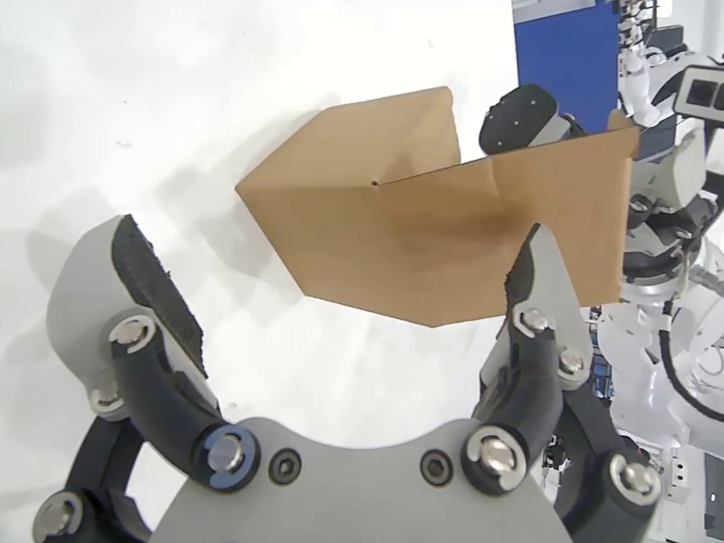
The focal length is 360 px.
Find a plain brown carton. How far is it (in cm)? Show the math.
Pixel: (368, 202)
Edge pixels: (240, 183), (625, 229)
Span in pixels = sqrt((625 - 240)^2 + (229 - 183)^2) = 388 px
Real span ≈ 15.8 cm
Distance from the camera = focal length * real span / span in pixels = 360 * 15.8 / 388 = 14.7 cm
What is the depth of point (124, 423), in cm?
7.7
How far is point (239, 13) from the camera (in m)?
0.165
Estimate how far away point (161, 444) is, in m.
0.061
